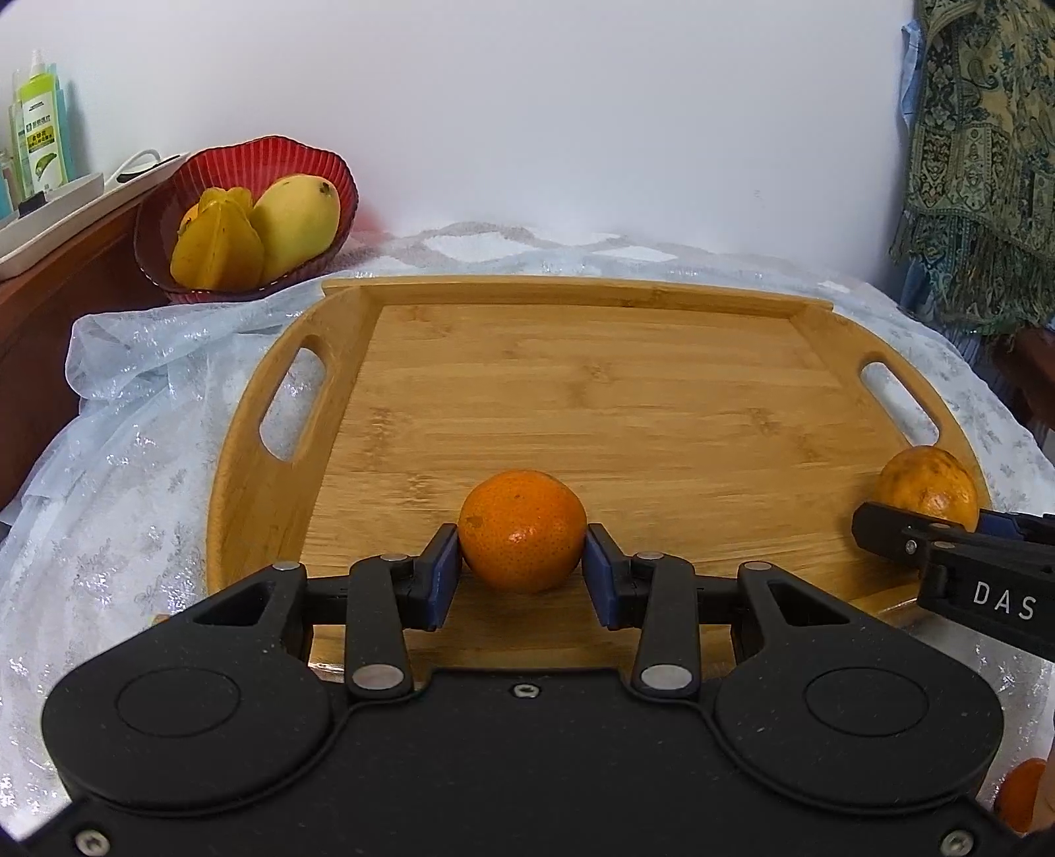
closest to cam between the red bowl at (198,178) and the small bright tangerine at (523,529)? The small bright tangerine.
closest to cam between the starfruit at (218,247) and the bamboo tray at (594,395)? The bamboo tray.
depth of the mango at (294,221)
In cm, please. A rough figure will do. 33 centimeters.
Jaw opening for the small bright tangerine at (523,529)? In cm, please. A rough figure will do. 4 centimeters.
